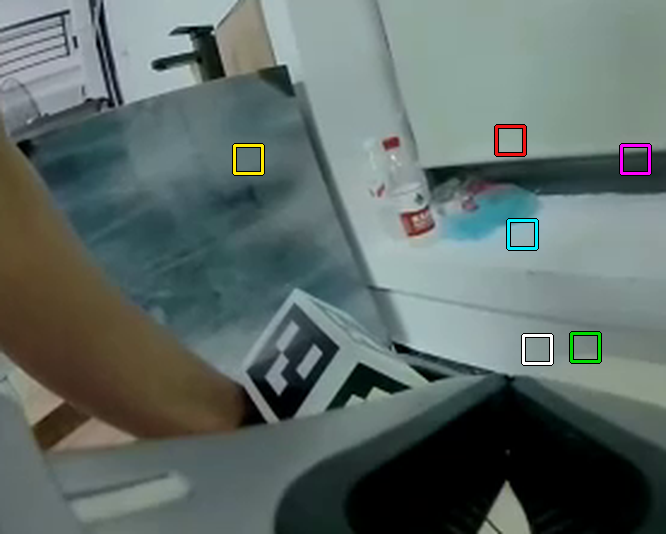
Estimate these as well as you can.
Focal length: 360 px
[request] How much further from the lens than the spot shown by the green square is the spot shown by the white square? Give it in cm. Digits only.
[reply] 8.8
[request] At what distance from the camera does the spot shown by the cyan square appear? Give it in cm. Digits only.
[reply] 58.8
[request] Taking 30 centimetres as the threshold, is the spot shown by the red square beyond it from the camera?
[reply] Yes
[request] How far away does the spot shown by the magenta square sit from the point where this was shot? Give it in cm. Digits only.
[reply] 49.5
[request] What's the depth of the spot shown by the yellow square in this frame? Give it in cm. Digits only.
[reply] 65.3
